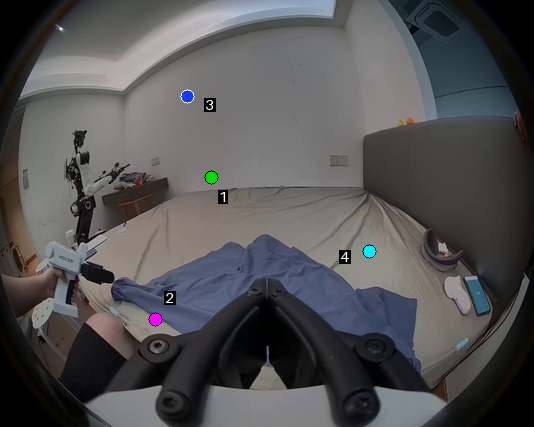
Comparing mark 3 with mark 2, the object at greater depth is mark 3.
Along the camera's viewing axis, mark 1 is one hundred sixty-two centimetres out.
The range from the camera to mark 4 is forty-five centimetres.
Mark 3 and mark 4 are two hundred ten centimetres apart.
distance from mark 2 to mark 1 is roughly one hundred fifty-four centimetres
